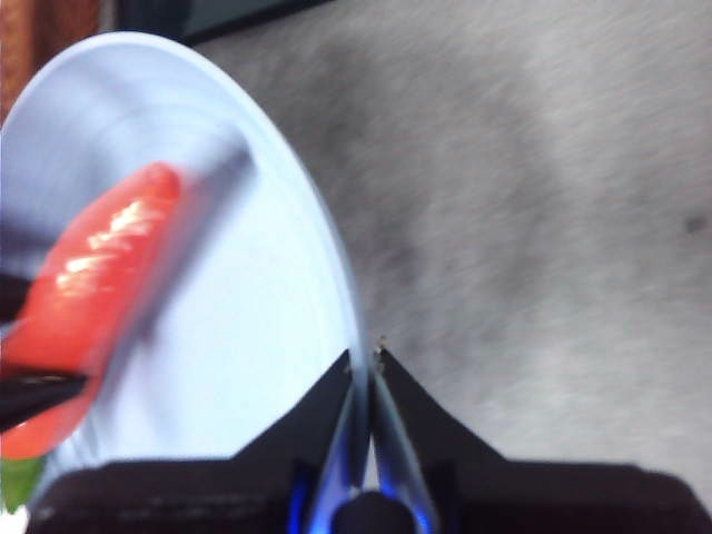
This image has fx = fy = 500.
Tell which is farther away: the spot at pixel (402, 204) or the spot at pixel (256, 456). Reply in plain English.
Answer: The farther one is the spot at pixel (402, 204).
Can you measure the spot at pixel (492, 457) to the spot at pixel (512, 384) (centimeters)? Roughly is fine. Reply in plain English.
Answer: It comes to 12 cm.
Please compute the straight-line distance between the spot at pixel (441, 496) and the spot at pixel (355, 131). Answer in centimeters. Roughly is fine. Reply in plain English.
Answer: I get 19 cm.
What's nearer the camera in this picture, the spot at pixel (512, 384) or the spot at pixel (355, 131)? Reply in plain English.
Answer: The spot at pixel (512, 384), I think.
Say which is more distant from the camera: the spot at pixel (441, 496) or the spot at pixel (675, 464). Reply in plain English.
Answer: The spot at pixel (675, 464) is further away.
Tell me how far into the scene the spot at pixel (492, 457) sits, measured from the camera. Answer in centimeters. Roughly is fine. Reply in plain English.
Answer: Approximately 8 cm.
